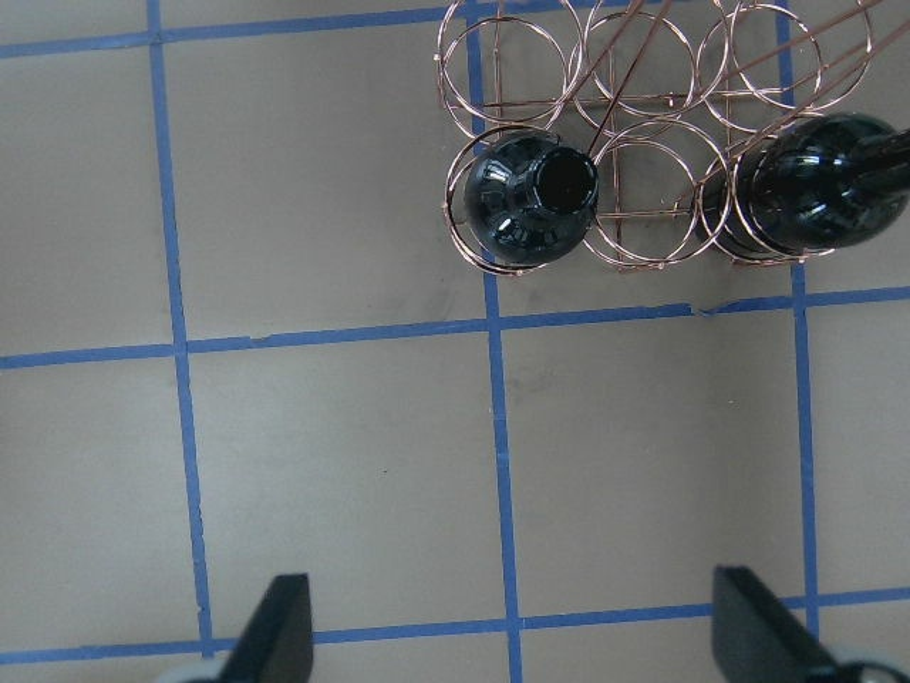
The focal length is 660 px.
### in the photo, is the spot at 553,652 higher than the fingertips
no

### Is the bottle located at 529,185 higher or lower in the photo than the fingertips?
higher

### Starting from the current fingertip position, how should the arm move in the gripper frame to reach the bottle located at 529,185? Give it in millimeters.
16mm to the right, 108mm up and 115mm forward

